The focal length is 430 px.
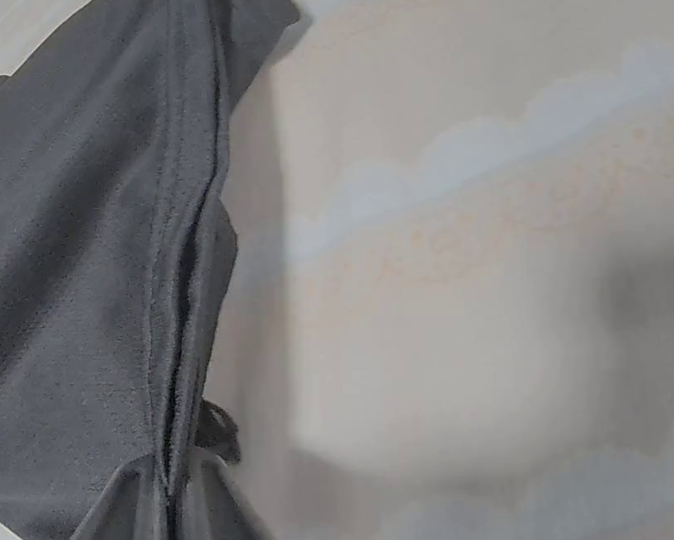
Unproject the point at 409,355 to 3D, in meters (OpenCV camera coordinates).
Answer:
(0.016, 0.018, 0.097)

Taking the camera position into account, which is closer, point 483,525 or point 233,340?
point 483,525

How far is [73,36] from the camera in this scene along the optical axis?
0.422ft

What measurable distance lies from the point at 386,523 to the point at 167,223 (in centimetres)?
8.7

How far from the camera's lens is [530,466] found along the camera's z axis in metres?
0.084

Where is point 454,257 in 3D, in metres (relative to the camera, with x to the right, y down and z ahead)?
(0.026, -0.003, 0.100)

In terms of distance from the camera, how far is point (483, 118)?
108 mm

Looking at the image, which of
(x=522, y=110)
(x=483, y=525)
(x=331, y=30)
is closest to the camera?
(x=483, y=525)

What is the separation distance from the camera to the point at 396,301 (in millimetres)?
101

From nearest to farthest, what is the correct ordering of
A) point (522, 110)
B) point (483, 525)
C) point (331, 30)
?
point (483, 525), point (522, 110), point (331, 30)

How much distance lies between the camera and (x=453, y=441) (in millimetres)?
89

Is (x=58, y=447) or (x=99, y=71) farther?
(x=99, y=71)

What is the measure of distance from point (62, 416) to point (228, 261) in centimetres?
6.3

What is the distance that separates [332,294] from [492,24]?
88mm

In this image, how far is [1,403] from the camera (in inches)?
3.90

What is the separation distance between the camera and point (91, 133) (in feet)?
0.356

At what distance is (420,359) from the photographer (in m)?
0.096

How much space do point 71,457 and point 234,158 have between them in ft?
0.323

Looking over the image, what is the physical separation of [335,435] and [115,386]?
0.179 ft

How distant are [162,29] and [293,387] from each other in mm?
118

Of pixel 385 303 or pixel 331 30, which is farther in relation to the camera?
pixel 331 30

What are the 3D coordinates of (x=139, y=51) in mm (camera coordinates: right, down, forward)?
(-59, -72, 118)

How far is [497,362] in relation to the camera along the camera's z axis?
0.092 m
